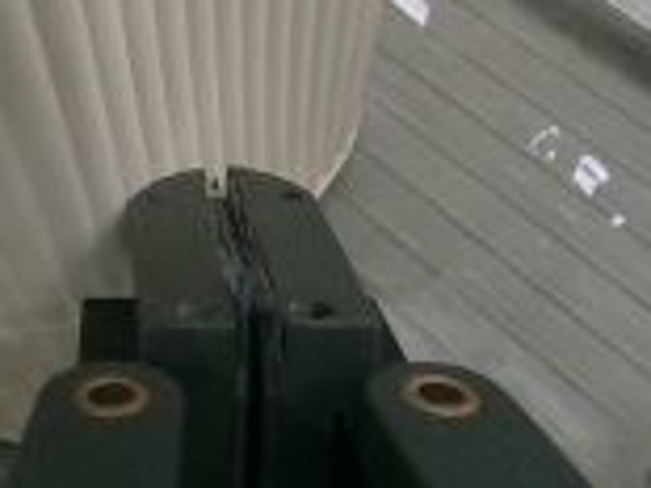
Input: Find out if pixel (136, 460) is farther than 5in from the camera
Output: Nope
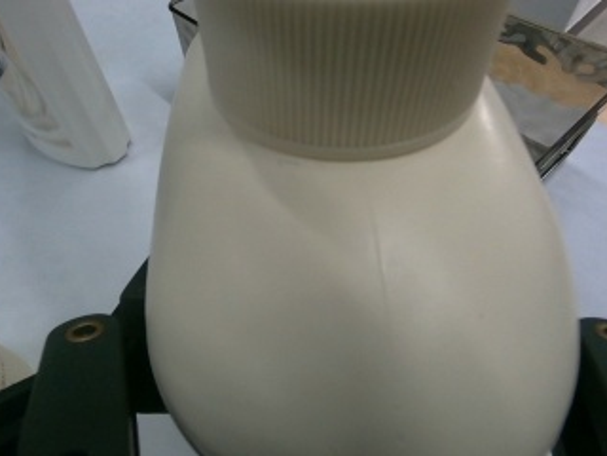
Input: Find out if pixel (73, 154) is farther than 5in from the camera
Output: Yep
